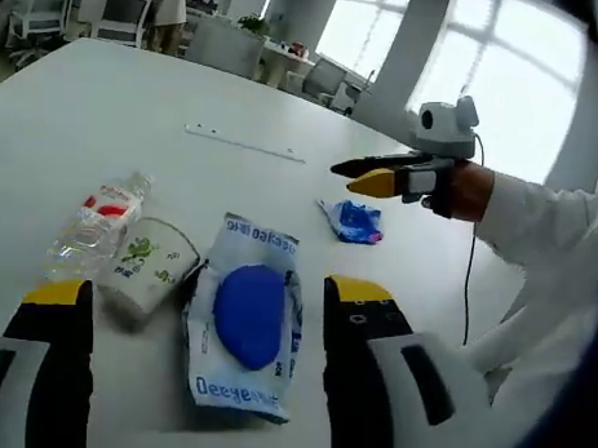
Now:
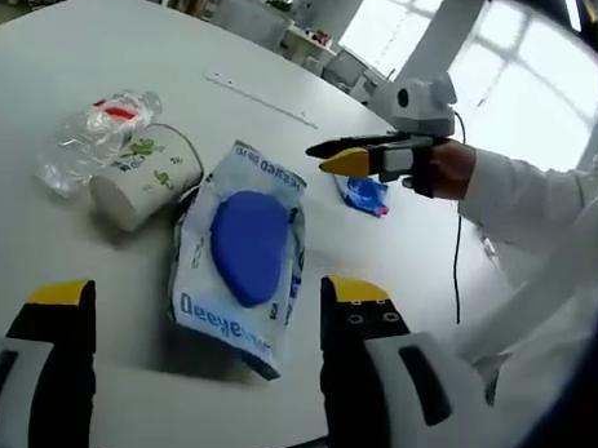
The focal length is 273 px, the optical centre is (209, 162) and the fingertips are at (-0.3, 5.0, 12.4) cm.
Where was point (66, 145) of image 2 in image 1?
[66, 252]
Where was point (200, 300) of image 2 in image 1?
[213, 378]
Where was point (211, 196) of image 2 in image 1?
[209, 281]
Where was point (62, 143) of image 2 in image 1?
[62, 252]
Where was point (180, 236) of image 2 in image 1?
[187, 327]
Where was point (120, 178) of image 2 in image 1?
[125, 284]
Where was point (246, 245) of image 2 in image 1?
[247, 319]
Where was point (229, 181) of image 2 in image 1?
[224, 262]
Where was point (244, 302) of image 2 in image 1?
[251, 367]
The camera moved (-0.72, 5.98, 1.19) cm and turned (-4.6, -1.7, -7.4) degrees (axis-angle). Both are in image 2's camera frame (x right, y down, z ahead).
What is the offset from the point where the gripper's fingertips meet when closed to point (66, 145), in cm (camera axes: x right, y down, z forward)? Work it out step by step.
Match in image 1: (66, 252)
Lens distortion: too large to triangulate
Depth by eye: about 20.5 cm
Right of the camera: about -11.9 cm
Down from the camera: about -1.4 cm
From the fingertips = (right, down, depth) - fingertips = (-11.9, -1.4, 20.5) - (-0.3, 5.0, 12.4) = (-11.6, -6.4, 8.1) cm
Is that point where the fingertips would close? no
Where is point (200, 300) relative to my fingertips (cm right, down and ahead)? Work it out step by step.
Match in image 1: (213, 378)
Lens distortion: too large to triangulate
Depth by eye: about 15.7 cm
Right of the camera: about -0.5 cm
Down from the camera: about 8.7 cm
From the fingertips = (right, down, depth) - fingertips = (-0.5, 8.7, 15.7) - (-0.3, 5.0, 12.4) = (-0.2, 3.7, 3.3) cm
Is that point where the fingertips would close? no
